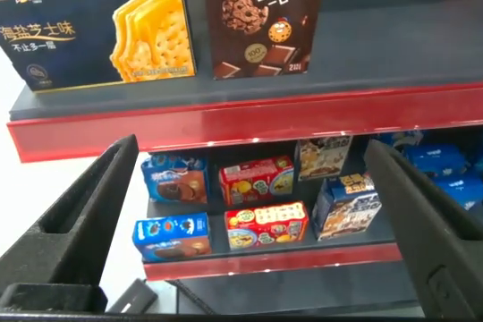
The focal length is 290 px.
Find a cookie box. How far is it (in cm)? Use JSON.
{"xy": [169, 237], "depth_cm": 53.6}
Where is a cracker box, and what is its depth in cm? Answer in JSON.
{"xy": [275, 224], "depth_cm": 54.9}
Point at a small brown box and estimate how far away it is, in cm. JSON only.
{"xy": [262, 29], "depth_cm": 25.5}
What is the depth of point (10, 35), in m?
0.242
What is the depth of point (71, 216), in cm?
8.6
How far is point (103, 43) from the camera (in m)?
0.258
